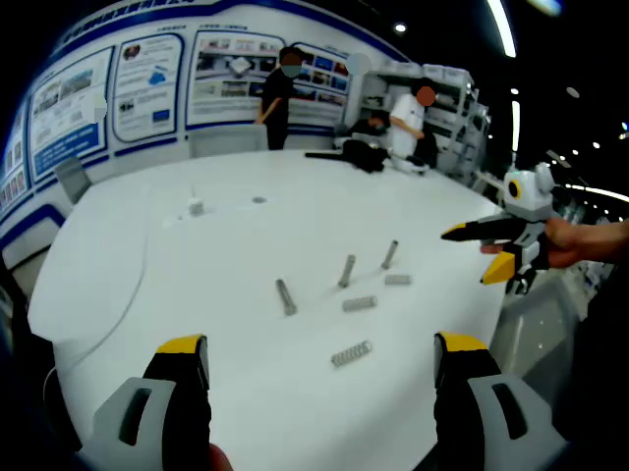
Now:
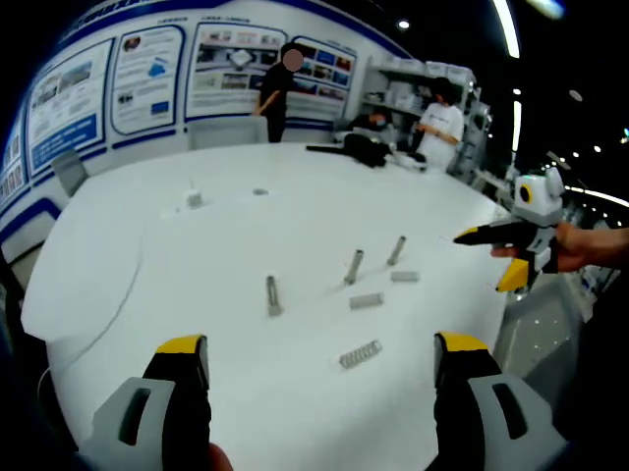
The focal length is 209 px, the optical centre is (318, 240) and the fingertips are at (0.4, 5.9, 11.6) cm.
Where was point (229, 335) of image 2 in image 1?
[231, 336]
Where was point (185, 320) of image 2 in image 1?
[188, 321]
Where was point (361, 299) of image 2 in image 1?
[353, 302]
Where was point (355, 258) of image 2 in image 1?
[347, 263]
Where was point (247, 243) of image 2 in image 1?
[246, 250]
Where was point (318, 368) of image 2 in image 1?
[316, 368]
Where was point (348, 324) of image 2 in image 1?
[342, 326]
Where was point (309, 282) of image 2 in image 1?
[304, 286]
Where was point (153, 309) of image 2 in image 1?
[158, 312]
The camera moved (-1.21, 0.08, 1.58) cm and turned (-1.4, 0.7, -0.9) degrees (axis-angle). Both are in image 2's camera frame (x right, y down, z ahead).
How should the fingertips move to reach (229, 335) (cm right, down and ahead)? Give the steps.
Same point in image 1: (231, 336)
Lens distortion: too large to triangulate
Depth ≈ 20.8 cm
Right of the camera ≈ -10.2 cm
Down from the camera ≈ 11.0 cm
Offset = (right, down, depth) - fingertips = (-10.2, 11.0, 20.8) - (0.4, 5.9, 11.6) = (-10.6, 5.1, 9.2) cm
Between the fingers? no
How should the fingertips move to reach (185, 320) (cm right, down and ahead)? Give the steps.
Same point in image 1: (188, 321)
Lens distortion: too large to triangulate
Depth ≈ 20.6 cm
Right of the camera ≈ -16.4 cm
Down from the camera ≈ 9.9 cm
Offset = (right, down, depth) - fingertips = (-16.4, 9.9, 20.6) - (0.4, 5.9, 11.6) = (-16.8, 4.0, 9.0) cm
Between the fingers? no
